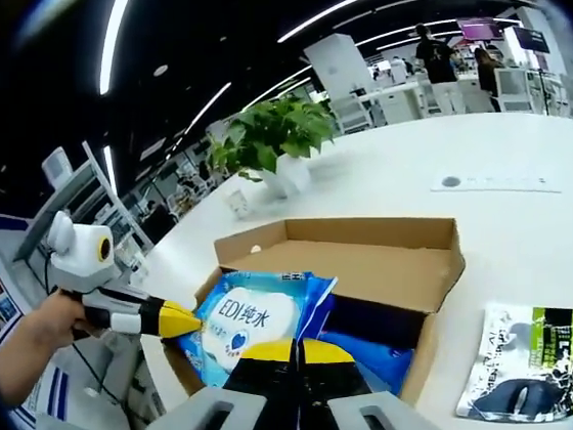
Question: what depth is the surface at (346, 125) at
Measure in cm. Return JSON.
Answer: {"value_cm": 299.3}

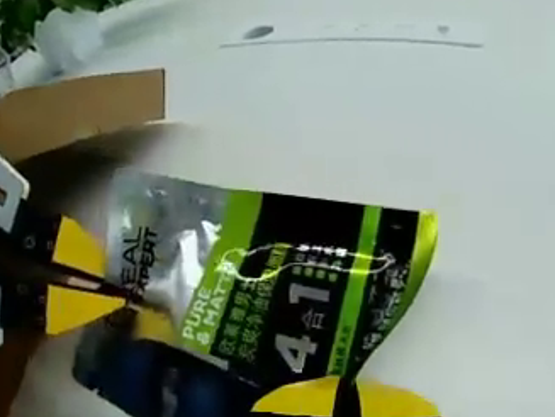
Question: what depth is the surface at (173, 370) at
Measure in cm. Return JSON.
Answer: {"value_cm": 14.3}

